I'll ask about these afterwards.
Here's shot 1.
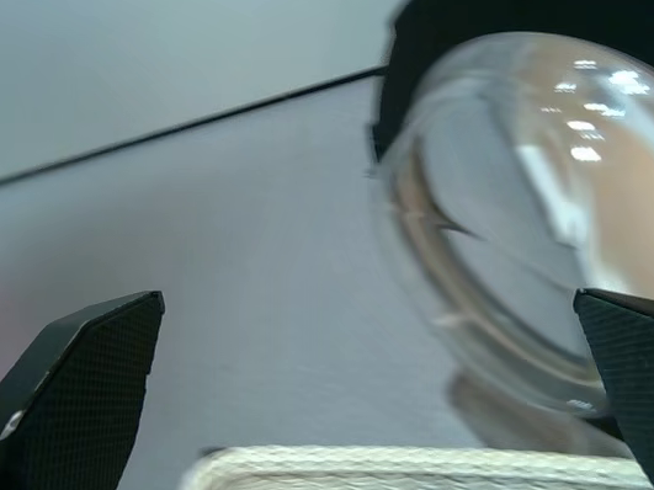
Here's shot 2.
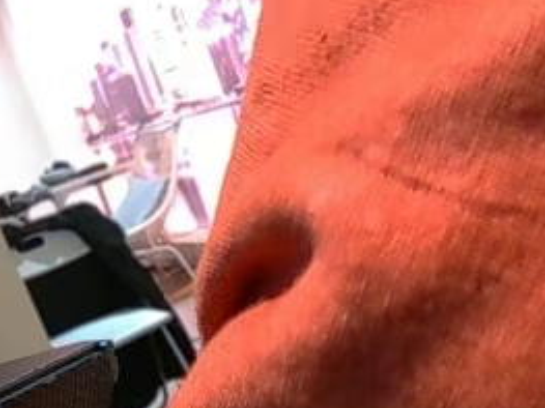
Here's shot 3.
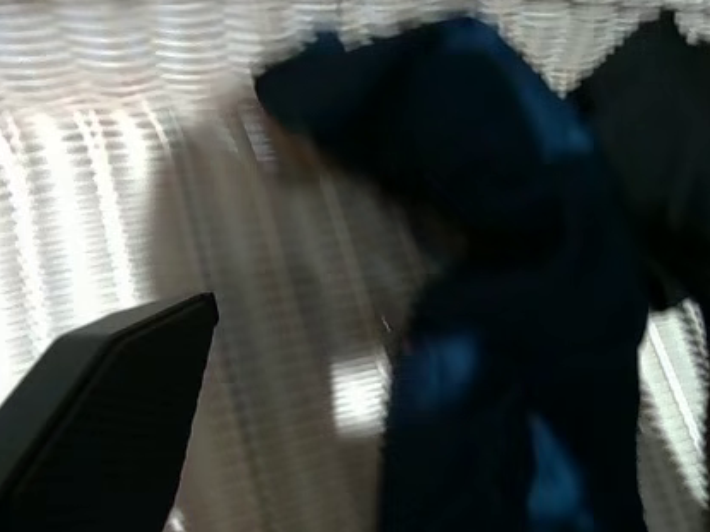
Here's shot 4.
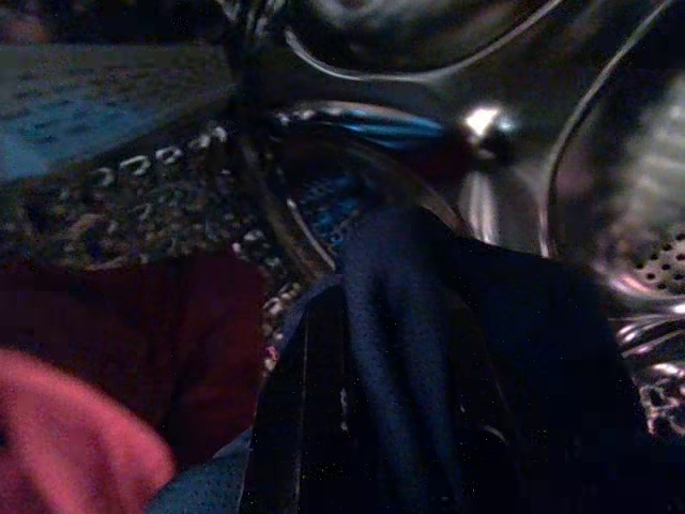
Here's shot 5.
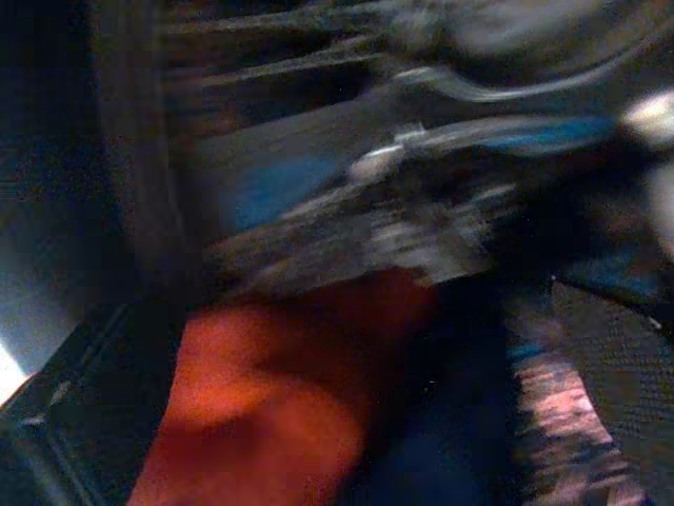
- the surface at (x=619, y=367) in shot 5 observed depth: 7.8 cm
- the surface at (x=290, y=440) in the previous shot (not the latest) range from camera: 6.6 cm
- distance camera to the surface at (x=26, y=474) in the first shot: 5.8 cm
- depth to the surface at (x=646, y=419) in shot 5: 7.3 cm
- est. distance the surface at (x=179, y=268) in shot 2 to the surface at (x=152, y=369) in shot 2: 142.0 cm
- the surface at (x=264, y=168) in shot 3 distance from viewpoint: 24.7 cm
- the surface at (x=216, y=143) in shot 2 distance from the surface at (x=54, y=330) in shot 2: 158.8 cm
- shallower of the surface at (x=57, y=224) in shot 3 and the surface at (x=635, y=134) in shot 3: the surface at (x=57, y=224) in shot 3
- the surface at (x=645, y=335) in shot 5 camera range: 7.1 cm
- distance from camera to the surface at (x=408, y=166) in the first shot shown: 38.4 cm
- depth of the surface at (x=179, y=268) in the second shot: 358.2 cm
